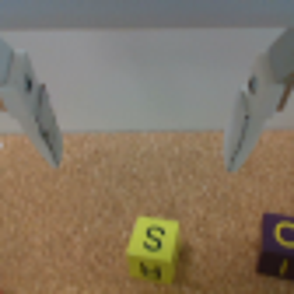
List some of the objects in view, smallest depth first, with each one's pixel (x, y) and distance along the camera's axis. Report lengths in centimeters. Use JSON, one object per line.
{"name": "yellow letter cube", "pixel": [152, 253], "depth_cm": 27.0}
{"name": "dark purple letter cube", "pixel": [278, 232], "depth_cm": 27.9}

